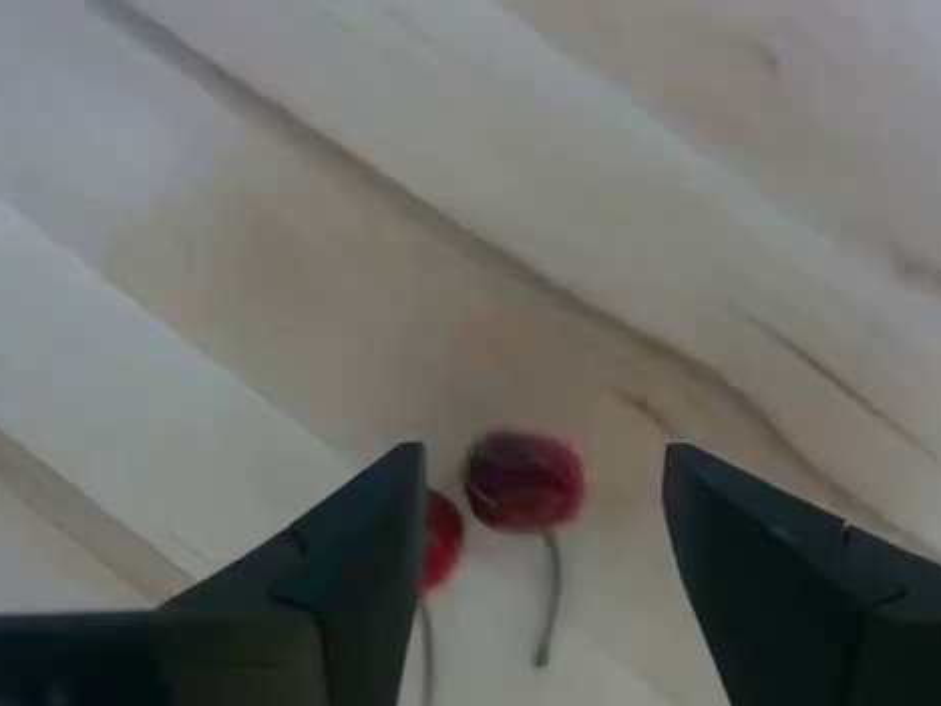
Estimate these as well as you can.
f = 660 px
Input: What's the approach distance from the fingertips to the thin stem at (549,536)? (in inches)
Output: about 0.5 in
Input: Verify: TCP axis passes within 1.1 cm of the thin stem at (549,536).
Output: nope
